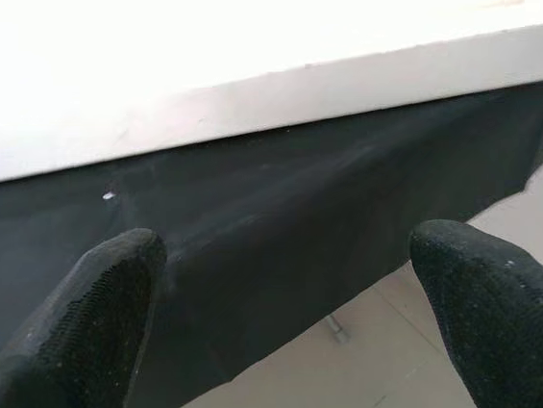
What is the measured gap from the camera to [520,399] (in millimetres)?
66

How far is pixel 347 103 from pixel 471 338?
152 millimetres

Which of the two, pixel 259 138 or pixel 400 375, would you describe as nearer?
pixel 259 138

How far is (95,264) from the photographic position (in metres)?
0.07

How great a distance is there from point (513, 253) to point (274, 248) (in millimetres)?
119

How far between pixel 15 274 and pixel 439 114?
8.75 inches

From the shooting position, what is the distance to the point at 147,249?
0.296 ft

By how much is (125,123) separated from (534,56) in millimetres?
210

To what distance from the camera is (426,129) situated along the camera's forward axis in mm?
206

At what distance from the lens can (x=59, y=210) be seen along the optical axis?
19.8 cm

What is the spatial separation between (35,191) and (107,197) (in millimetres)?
46

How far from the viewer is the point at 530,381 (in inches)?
2.51

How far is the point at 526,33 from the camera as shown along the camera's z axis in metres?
0.19

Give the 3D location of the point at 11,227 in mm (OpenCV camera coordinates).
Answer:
(-131, 12, 194)

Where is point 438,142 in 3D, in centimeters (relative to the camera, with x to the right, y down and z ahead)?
(8.9, -3.3, 21.1)

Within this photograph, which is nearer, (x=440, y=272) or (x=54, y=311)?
(x=54, y=311)

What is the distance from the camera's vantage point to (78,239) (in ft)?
0.61

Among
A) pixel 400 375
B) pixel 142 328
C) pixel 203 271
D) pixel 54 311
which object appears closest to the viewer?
pixel 54 311

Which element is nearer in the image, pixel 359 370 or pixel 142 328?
pixel 142 328

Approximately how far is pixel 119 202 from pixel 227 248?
0.199 feet

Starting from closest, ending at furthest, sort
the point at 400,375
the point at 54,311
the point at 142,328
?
the point at 54,311, the point at 142,328, the point at 400,375

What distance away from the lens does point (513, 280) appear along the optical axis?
69mm

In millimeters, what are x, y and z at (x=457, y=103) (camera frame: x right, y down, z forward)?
(102, -55, 215)
